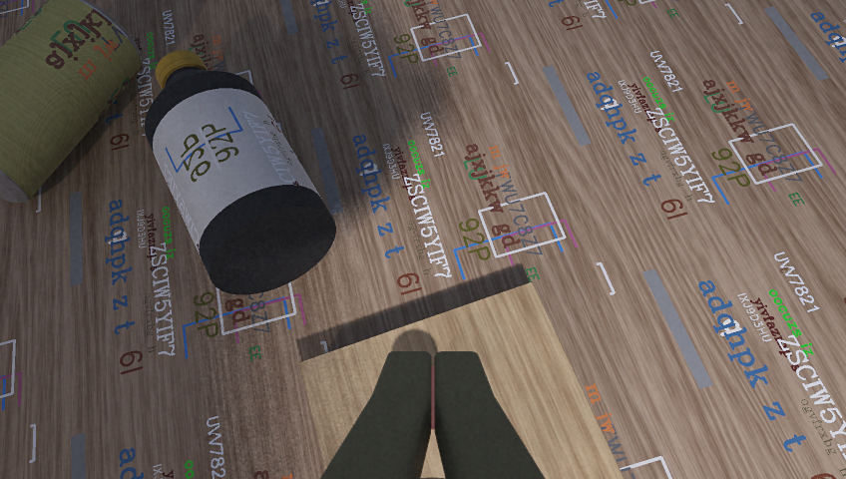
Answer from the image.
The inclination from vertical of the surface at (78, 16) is 65 deg.
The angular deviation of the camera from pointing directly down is 29 deg.
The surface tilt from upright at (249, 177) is 79 deg.
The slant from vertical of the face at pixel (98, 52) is 28 deg.
